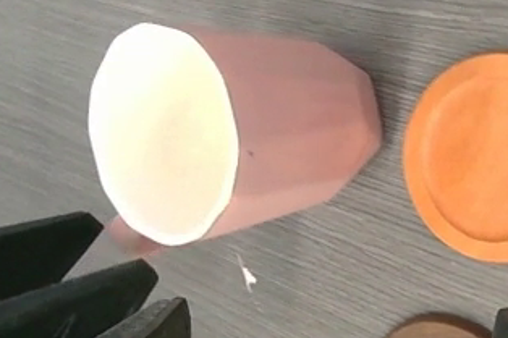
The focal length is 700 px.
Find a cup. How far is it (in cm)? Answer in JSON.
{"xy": [232, 117], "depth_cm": 23.8}
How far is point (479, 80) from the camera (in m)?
0.294
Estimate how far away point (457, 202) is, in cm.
31.2
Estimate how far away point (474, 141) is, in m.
0.302
